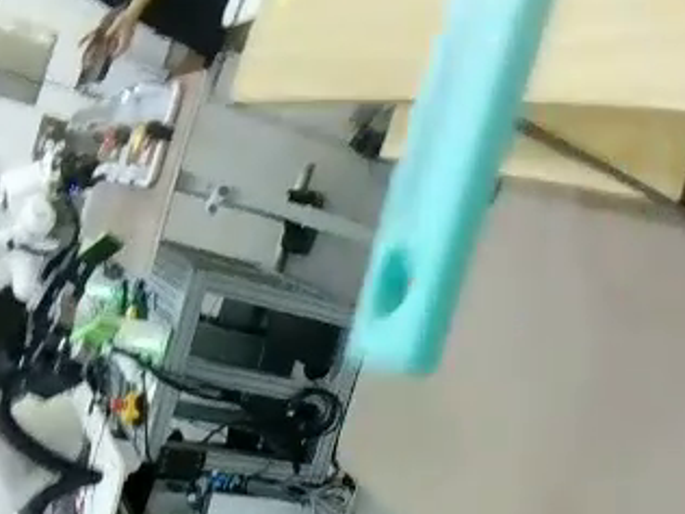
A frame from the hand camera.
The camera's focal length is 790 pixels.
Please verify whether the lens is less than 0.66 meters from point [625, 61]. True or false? True
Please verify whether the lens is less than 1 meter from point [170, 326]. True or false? False
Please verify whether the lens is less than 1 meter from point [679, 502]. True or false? True
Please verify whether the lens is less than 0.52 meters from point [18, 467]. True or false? False
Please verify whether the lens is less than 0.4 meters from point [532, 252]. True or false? False
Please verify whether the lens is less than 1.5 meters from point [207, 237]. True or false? False
